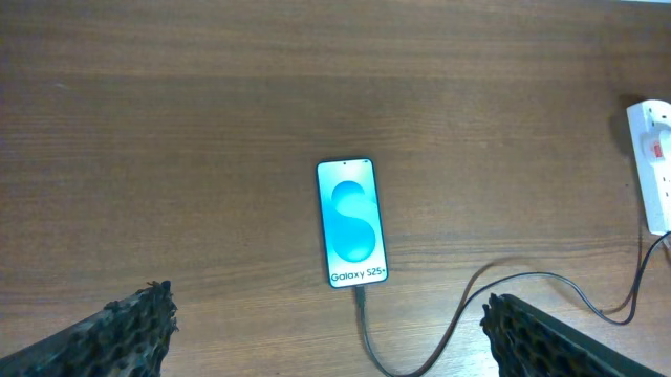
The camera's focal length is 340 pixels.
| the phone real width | 0.07 meters |
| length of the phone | 0.16 meters |
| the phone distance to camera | 0.43 meters |
